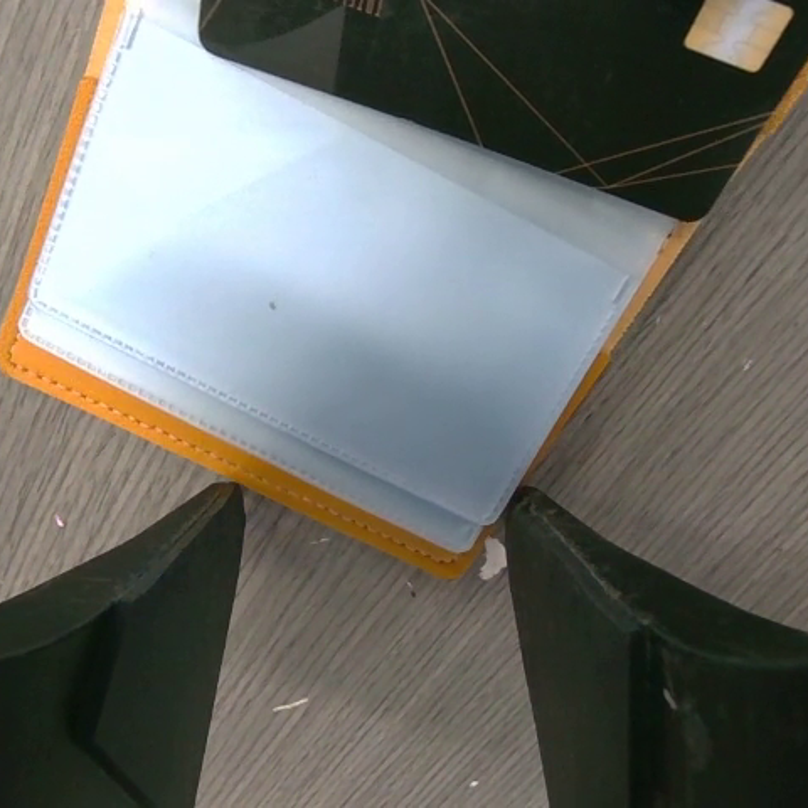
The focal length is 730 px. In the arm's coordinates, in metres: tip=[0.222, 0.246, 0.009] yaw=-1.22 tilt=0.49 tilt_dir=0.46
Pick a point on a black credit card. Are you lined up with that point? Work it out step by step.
Black credit card: at (519, 85)
Going straight down, the gripper lands at: (368, 501)
Error right in the picture ≈ 0.023 m
Error up in the picture ≈ 0.078 m
Picture right, in the arm's axes = (cos(yaw), sin(yaw)) = (cos(-1.22), sin(-1.22)) = (0.344, -0.939)
Picture up, in the arm's axes = (-sin(yaw), cos(yaw)) = (0.939, 0.344)
Move = error right · picture right + error up · picture up = 0.023 · (0.344, -0.939) + 0.078 · (0.939, 0.344) = (0.081, 0.005) m
Goal = tip + move = (0.222, 0.246) + (0.081, 0.005) = (0.303, 0.251) m
Length of the move = √(0.081² + 0.005²) = 0.081 m
Lined up (within 0.02 m)? 0.081 ≥ 0.02, so no
